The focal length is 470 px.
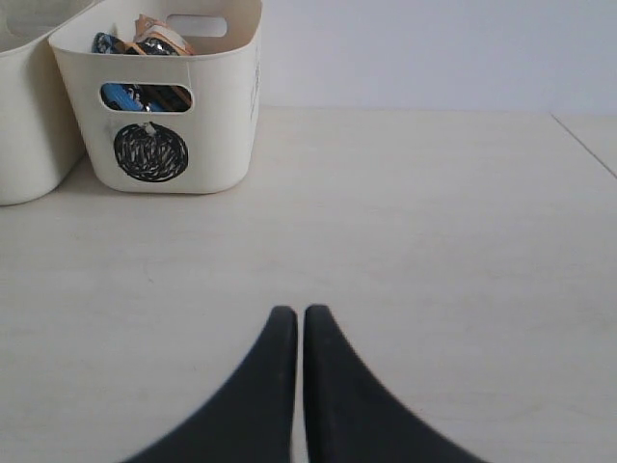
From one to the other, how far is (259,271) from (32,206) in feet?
0.784

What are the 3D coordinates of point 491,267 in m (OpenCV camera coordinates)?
(0.158, 0.048, 0.410)

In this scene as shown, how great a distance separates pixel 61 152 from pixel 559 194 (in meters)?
0.515

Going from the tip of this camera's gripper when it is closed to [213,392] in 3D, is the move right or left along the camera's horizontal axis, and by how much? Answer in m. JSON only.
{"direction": "left", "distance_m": 0.059}

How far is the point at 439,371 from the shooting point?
0.322 metres

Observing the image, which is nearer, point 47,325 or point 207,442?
point 207,442

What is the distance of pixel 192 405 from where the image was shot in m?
0.296

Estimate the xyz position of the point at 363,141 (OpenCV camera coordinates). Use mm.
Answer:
(71, -89, 597)

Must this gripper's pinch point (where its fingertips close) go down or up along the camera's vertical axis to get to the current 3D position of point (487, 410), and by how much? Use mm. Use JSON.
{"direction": "down", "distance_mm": 92}

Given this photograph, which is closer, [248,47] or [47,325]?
[47,325]

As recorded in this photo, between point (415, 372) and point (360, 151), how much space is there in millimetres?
311

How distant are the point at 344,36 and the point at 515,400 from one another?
1.545ft

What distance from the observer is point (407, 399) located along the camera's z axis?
0.998 ft

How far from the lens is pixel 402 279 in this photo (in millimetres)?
394

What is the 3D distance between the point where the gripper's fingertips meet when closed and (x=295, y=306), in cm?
24.9

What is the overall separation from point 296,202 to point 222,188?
0.253 ft

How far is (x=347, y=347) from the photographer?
0.095m

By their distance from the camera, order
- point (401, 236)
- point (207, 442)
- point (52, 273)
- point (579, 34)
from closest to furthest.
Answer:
point (207, 442), point (52, 273), point (401, 236), point (579, 34)

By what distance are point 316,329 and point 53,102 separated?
1.442 feet

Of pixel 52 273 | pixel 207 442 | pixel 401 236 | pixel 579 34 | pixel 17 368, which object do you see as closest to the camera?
pixel 207 442

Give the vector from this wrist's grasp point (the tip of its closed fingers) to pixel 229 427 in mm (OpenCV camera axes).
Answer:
(-10, -2, -54)

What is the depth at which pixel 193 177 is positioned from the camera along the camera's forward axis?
0.466 meters

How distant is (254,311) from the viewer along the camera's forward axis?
36.0cm

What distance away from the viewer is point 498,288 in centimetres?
38.8

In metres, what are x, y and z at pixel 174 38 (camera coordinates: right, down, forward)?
(-0.137, -0.179, 0.492)

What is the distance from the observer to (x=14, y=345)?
1.077ft

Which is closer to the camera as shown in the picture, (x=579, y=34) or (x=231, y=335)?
(x=231, y=335)
